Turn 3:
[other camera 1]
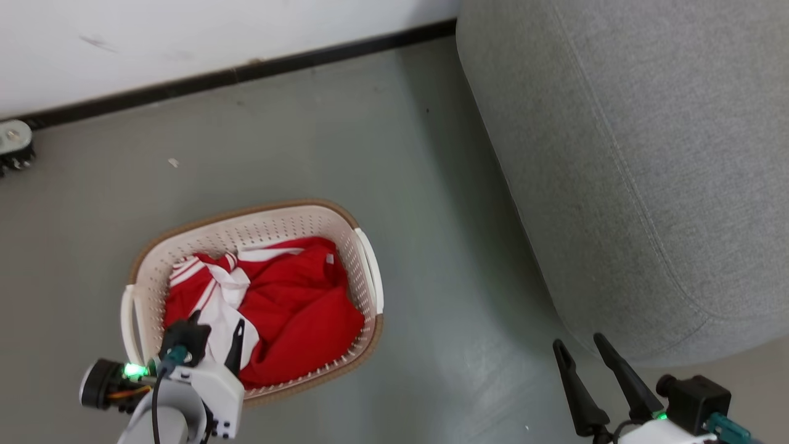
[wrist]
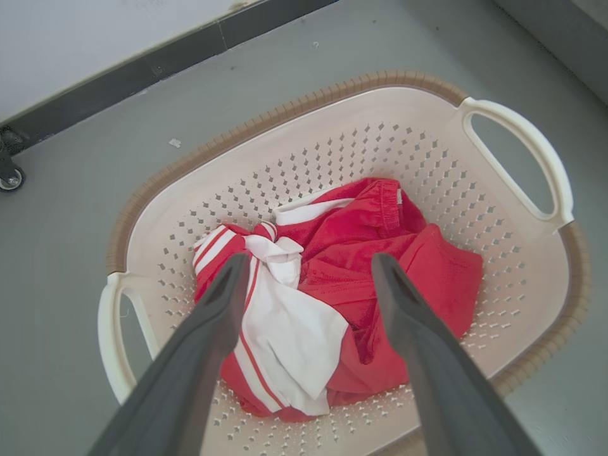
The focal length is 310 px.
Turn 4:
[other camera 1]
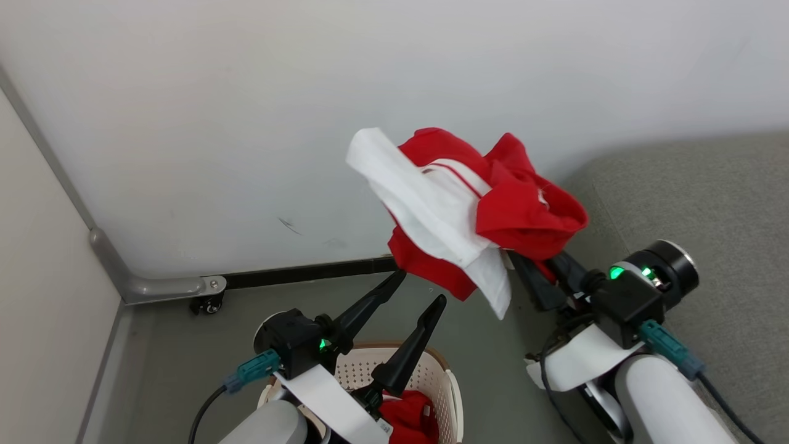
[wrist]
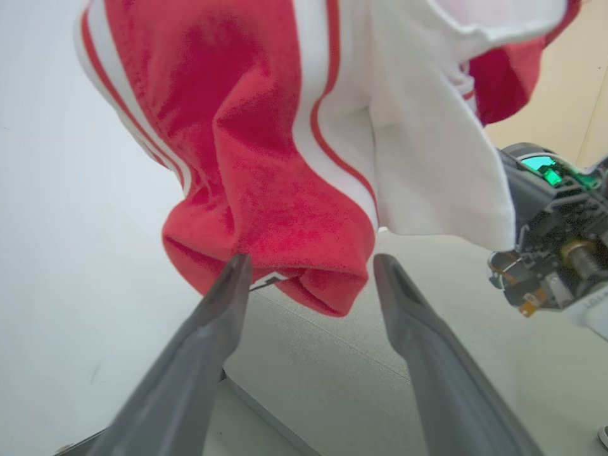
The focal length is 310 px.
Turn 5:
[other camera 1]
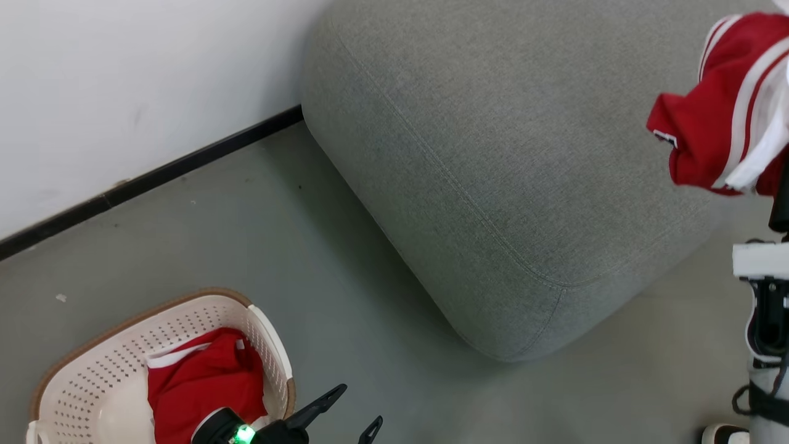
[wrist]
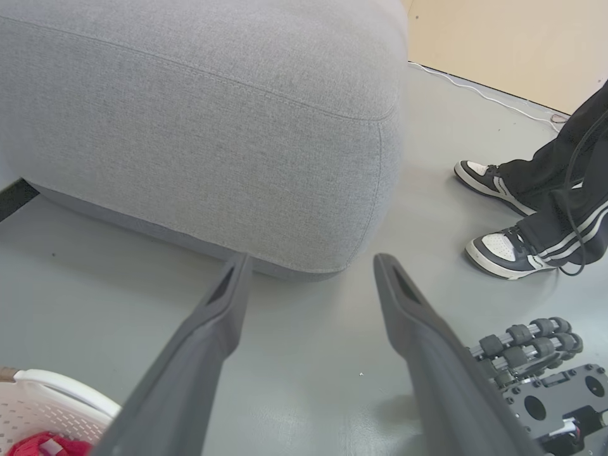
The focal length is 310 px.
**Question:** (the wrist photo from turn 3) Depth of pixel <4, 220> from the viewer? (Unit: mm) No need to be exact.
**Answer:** 393mm

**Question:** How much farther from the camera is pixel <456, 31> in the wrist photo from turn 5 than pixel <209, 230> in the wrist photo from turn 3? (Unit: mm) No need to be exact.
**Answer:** 1210mm

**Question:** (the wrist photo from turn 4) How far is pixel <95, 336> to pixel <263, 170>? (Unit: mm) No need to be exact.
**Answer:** 595mm

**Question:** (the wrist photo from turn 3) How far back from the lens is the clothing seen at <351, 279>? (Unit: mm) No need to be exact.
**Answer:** 278mm

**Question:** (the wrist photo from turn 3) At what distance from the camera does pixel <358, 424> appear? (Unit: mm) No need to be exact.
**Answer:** 212mm

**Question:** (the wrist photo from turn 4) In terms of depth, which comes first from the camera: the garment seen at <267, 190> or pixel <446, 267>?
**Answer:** the garment seen at <267, 190>

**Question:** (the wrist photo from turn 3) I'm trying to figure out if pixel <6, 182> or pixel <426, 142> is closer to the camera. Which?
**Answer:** pixel <426, 142>

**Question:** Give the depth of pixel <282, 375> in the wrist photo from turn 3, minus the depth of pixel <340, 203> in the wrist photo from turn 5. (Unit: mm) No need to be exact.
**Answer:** -92mm

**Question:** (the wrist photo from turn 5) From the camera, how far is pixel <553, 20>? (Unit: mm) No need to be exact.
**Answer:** 1353mm

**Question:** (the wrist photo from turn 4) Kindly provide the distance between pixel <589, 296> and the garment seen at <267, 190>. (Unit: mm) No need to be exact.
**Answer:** 119mm

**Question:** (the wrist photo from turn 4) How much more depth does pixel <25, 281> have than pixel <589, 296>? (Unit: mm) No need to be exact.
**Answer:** 332mm

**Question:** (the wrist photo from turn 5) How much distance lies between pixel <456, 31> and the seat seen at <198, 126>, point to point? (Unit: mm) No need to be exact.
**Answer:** 1735mm

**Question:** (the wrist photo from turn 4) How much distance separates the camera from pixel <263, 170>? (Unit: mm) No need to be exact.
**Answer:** 95mm

